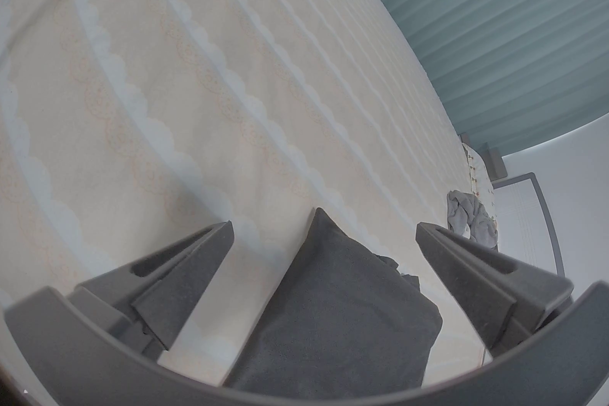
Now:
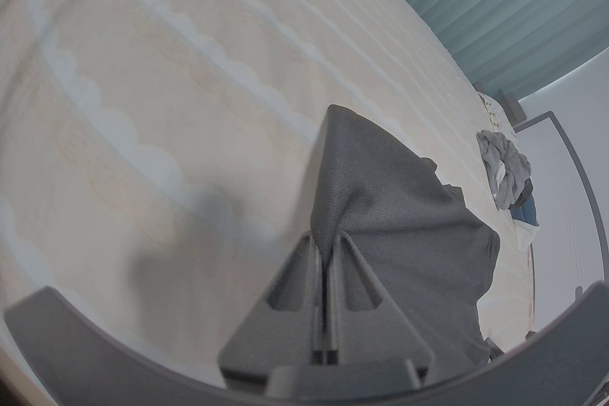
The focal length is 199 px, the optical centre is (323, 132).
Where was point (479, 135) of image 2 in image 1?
[450, 195]
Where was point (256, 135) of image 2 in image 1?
[155, 208]
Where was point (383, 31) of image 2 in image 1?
[364, 79]
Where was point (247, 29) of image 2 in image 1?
[182, 78]
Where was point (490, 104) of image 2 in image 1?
[472, 157]
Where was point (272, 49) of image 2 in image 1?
[203, 105]
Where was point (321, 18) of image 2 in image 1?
[285, 64]
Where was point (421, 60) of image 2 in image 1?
[401, 113]
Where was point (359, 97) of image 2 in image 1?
[297, 166]
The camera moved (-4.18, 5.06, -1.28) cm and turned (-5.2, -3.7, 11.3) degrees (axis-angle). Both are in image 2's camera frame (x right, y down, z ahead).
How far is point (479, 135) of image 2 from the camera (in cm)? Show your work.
Match in image 1: (450, 195)
Lens distortion: too large to triangulate
Estimated depth ~ 49.4 cm
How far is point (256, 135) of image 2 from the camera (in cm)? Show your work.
Match in image 1: (155, 208)
Lens distortion: too large to triangulate
Estimated depth ~ 11.1 cm
